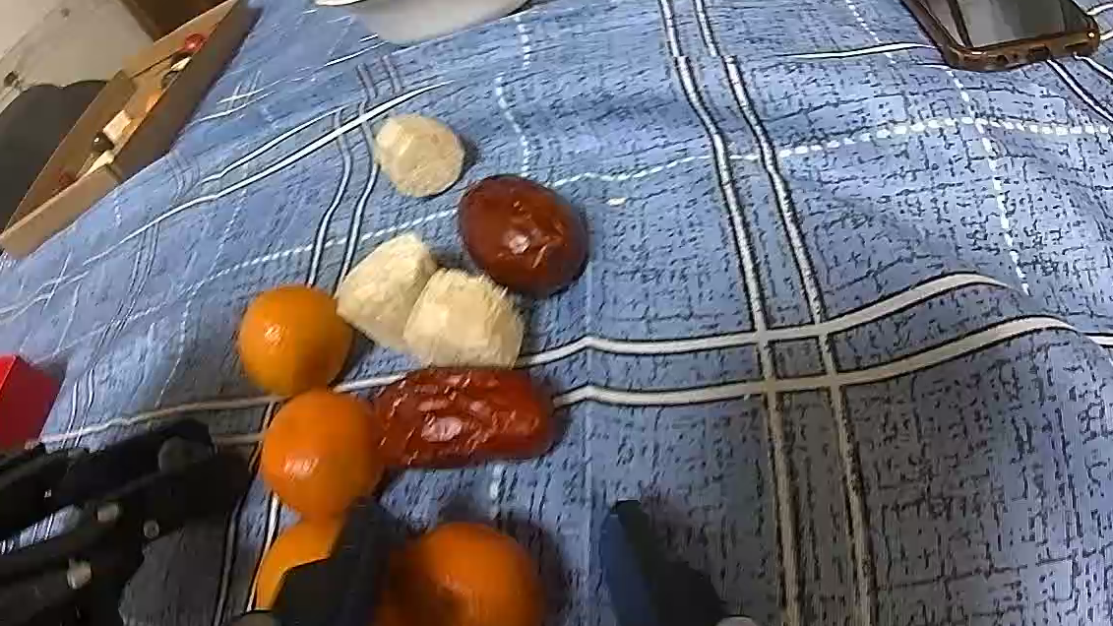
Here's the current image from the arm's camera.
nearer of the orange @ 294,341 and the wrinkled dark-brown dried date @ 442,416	the wrinkled dark-brown dried date
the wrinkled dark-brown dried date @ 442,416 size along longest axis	42 millimetres
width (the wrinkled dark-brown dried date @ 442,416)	22 millimetres
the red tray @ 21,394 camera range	262 millimetres
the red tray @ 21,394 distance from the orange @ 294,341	225 millimetres
